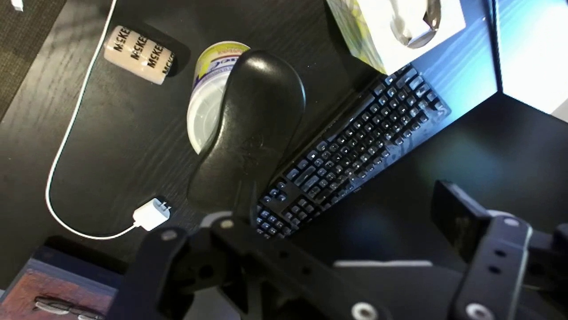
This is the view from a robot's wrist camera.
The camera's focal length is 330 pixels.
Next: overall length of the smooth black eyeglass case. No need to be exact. about 0.16 m
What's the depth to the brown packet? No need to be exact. about 0.43 m
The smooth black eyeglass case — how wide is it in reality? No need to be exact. about 0.06 m
